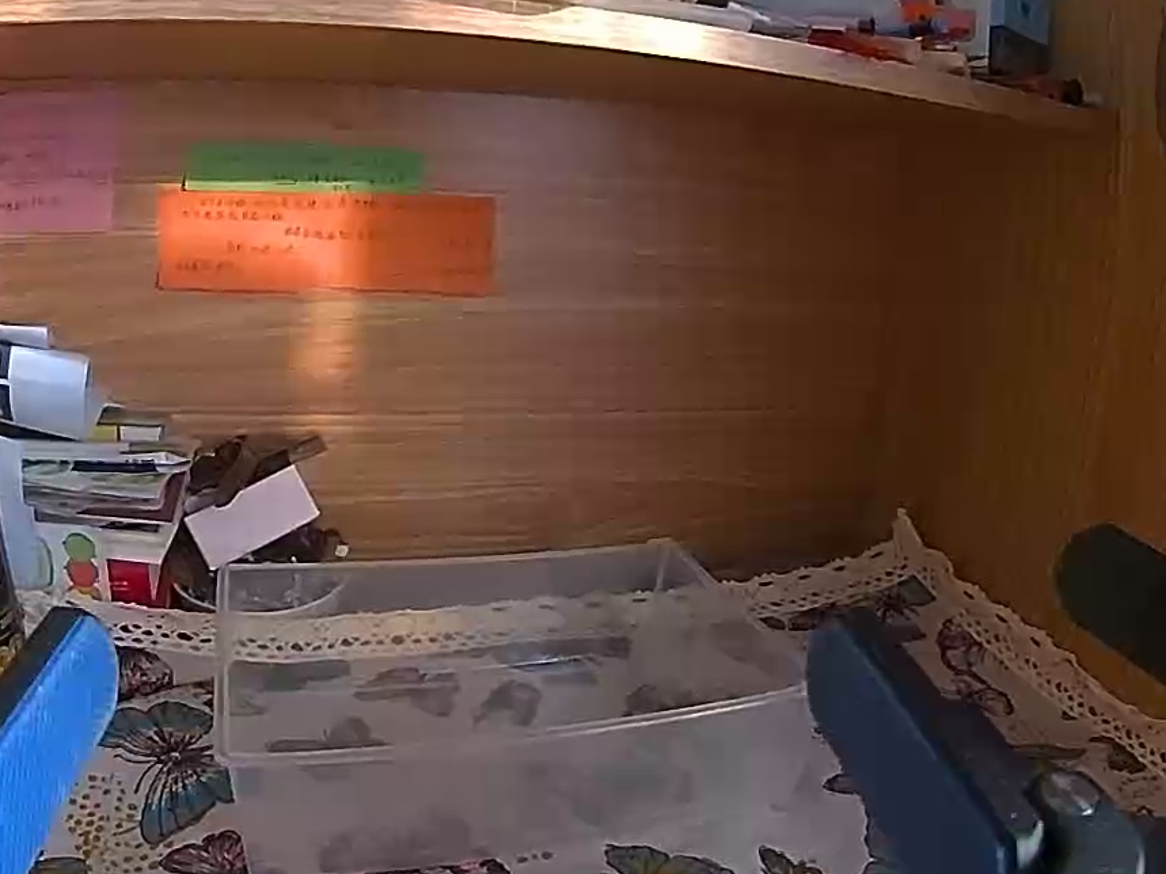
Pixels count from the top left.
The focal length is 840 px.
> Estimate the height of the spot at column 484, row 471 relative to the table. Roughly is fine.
7 cm
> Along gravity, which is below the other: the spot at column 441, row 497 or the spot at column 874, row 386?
The spot at column 441, row 497
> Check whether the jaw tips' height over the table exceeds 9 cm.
Yep
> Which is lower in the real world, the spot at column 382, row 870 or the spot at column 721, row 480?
The spot at column 382, row 870
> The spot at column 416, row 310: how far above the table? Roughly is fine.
17 cm
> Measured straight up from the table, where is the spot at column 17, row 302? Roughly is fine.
18 cm
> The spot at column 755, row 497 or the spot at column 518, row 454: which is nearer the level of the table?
The spot at column 755, row 497
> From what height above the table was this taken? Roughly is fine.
28 cm
